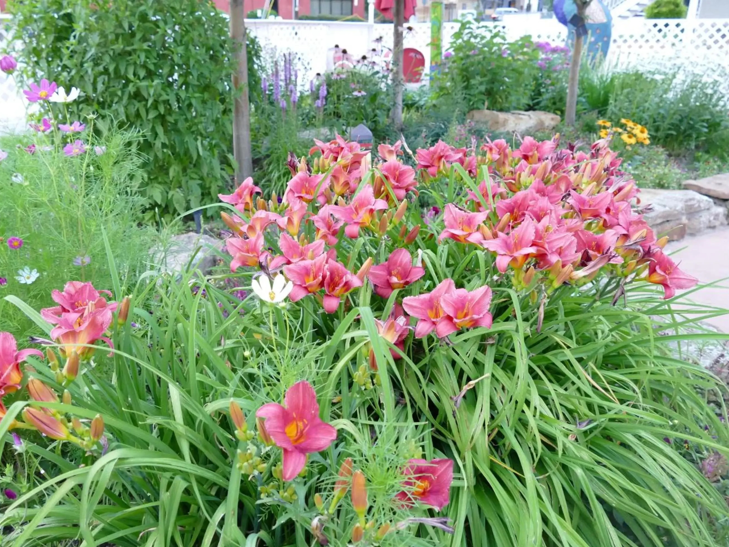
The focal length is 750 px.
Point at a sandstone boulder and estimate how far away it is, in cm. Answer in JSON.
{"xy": [515, 120], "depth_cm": 472.7}
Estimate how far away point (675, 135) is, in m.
4.797
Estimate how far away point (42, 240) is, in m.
1.874
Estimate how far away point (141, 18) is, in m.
2.842
